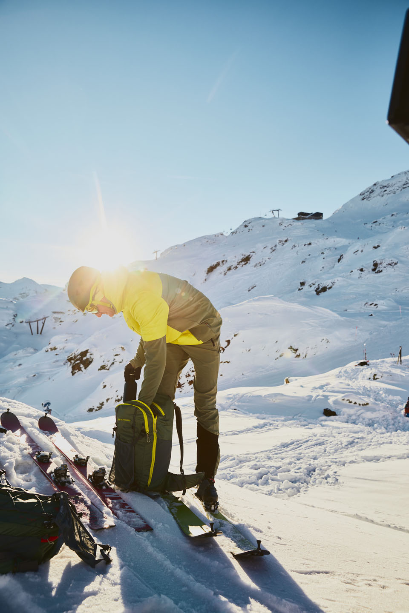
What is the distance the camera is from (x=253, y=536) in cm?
238

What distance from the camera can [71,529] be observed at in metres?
1.64

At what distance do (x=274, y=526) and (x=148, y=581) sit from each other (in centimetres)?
148

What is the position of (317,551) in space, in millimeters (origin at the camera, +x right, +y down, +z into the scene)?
(822, 1786, 2299)

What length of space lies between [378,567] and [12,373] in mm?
34581

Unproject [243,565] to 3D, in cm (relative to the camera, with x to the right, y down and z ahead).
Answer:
(24, 158, 193)

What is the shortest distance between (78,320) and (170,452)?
137 ft

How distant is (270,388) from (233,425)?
3.80 meters

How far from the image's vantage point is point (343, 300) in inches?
883

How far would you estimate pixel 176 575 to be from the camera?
172cm

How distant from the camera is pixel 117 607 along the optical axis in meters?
1.36

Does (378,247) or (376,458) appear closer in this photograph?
(376,458)

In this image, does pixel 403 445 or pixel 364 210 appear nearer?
pixel 403 445

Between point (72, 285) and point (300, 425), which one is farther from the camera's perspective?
point (300, 425)

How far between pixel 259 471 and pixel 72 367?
23847 millimetres

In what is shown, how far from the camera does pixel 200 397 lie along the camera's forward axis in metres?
3.07

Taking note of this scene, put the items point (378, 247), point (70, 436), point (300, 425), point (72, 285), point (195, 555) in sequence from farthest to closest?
1. point (378, 247)
2. point (300, 425)
3. point (70, 436)
4. point (72, 285)
5. point (195, 555)

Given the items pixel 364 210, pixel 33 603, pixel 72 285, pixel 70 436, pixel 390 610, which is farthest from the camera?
pixel 364 210

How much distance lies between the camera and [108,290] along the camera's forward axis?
2619 millimetres

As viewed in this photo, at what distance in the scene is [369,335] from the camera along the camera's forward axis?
1677cm

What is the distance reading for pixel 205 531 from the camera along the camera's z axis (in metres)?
2.19

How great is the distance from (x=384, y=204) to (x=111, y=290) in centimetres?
5878

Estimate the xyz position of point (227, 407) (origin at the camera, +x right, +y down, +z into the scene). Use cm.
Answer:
(69, 301, 945)
